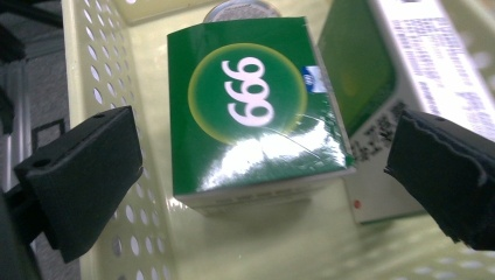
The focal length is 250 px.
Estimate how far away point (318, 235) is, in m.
0.17
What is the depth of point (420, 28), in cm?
11.0
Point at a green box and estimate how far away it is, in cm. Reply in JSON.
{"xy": [260, 147], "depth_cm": 10.7}
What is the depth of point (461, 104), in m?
0.10
